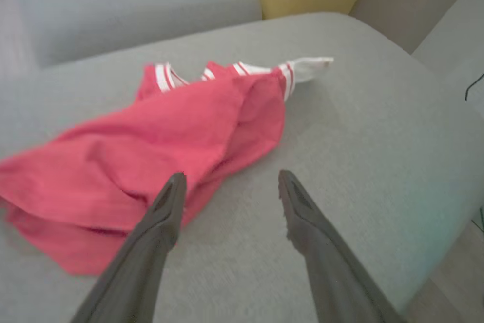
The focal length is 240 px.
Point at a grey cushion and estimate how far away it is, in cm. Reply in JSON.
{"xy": [97, 12], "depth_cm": 46.7}
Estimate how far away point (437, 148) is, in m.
0.365
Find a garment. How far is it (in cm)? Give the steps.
Pixel: (197, 128)
Opposite edges: (17, 229), (286, 78)
Size in the image = sqrt((286 - 17)**2 + (229 - 78)**2) = 308 px
Real size ~ 27.9 cm
Depth = focal length * real size / size in the image = 240 * 27.9 / 308 = 21.7 cm
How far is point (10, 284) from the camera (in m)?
0.181
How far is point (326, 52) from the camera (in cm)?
43.4
